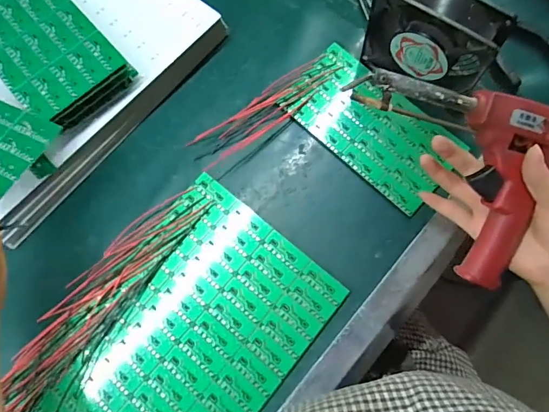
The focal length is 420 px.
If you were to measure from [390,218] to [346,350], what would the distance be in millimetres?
134

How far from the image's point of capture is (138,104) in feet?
1.47

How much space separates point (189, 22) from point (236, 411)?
390mm

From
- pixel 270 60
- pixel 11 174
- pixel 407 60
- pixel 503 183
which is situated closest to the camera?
pixel 503 183

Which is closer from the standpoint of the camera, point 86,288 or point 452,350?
point 86,288

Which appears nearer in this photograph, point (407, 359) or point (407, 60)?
point (407, 60)

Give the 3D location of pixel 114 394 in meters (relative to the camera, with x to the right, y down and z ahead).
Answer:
(-0.144, 0.170, 0.399)

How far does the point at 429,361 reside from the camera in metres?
0.50

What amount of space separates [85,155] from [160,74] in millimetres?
114

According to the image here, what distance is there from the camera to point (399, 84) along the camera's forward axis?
29.2 cm

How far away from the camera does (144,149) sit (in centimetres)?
45.5

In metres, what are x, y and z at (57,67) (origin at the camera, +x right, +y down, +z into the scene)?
(-0.207, -0.133, 0.407)

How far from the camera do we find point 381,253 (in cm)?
41.6

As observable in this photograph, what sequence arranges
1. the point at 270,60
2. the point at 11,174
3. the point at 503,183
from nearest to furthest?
1. the point at 503,183
2. the point at 11,174
3. the point at 270,60

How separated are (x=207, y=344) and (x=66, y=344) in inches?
5.21

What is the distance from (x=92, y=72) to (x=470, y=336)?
941mm

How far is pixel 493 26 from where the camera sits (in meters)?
0.35

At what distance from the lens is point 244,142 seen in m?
0.46

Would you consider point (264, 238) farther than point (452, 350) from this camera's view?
No

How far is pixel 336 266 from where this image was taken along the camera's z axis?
41.8 cm

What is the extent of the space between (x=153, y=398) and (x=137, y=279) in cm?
10.7

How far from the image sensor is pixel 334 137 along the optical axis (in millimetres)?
446

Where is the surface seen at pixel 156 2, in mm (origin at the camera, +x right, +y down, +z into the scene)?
(-132, -227, 466)
